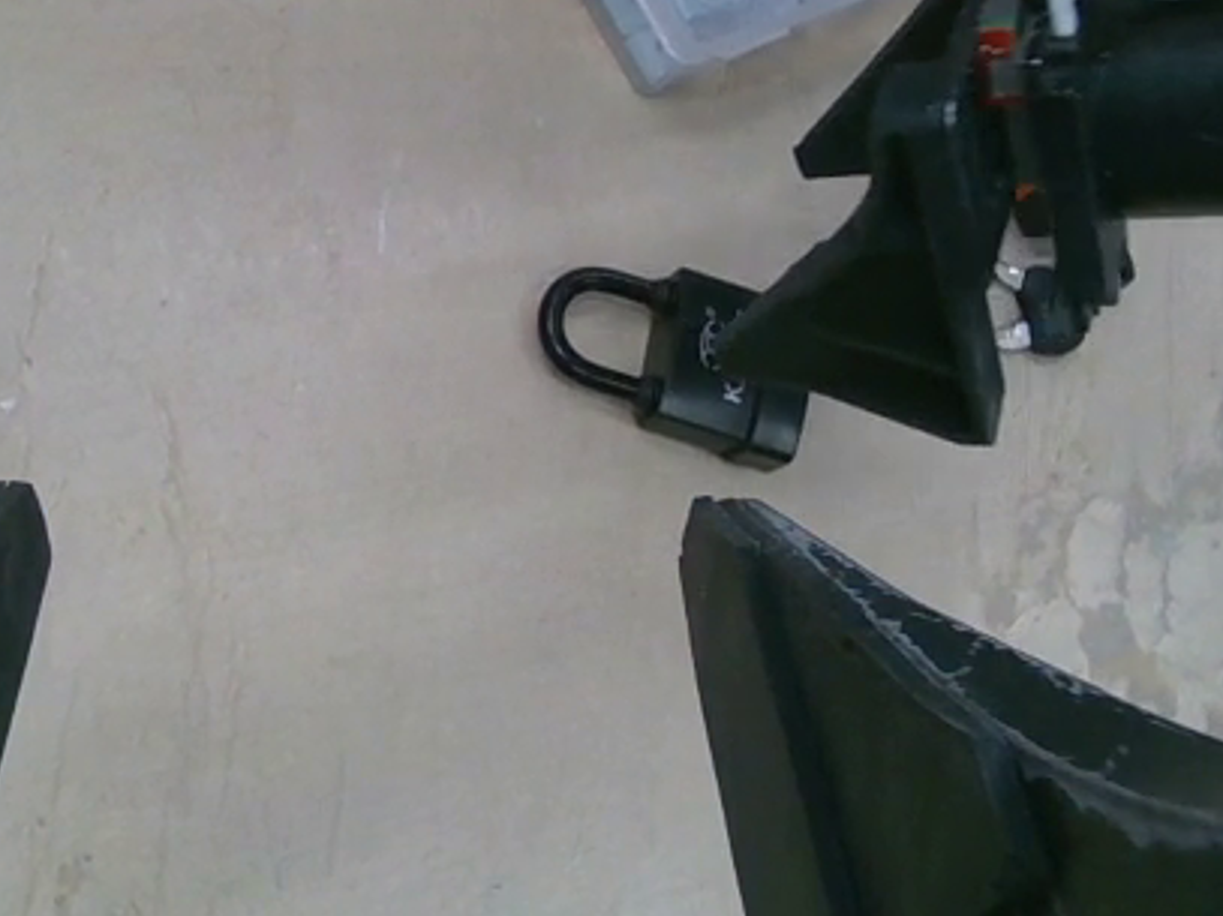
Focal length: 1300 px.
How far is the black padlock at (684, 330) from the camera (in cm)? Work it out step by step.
Real size ≈ 5.4 cm
Endpoints: (651, 430), (703, 274)
Size in the image = sqrt((703 - 651)^2 + (430 - 274)^2) = 164 px
Distance from the camera = focal length * real size / size in the image = 1300 * 5.4 / 164 = 42.8 cm
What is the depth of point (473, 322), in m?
0.414
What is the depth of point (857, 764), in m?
0.093
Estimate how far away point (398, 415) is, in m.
0.397
